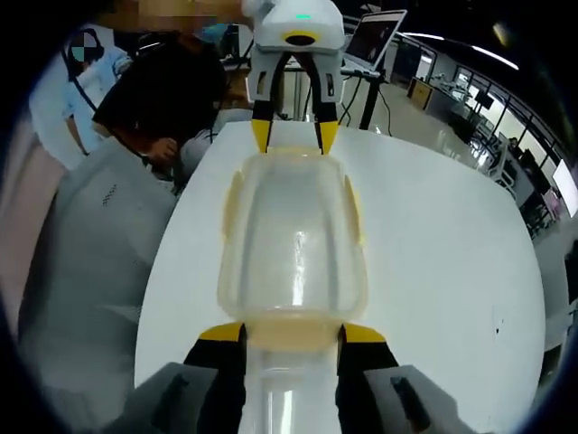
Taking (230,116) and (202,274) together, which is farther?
(230,116)

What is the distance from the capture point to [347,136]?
0.39 m

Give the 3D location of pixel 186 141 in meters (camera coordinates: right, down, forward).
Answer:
(-0.429, -0.377, 0.633)

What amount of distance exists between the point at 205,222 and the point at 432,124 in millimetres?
4217

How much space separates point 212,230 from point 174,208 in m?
0.10

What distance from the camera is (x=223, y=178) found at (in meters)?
0.30

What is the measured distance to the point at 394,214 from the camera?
0.27 metres

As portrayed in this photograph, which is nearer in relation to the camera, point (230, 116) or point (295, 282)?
point (295, 282)

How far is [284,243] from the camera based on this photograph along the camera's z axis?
201 millimetres

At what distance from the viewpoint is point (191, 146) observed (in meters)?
0.62

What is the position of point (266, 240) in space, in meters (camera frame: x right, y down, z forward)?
(-0.026, 0.008, 0.202)

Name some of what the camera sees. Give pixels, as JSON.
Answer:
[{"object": "laptop", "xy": [372, 37]}, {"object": "person", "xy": [153, 95]}]

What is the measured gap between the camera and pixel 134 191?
0.21 m

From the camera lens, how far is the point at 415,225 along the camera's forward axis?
264mm

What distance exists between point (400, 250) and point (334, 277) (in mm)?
125

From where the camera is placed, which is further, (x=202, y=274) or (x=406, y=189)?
(x=406, y=189)

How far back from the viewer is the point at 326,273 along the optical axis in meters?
0.19

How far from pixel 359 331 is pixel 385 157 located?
1.249 feet
